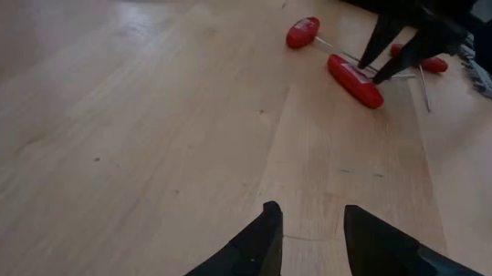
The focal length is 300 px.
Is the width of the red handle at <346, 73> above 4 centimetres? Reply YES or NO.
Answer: NO.
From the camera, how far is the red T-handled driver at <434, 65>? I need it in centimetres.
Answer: 37.1 centimetres.
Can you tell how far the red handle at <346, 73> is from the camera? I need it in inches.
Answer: 11.4 inches.
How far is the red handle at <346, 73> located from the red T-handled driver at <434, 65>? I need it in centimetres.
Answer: 15.7 centimetres.
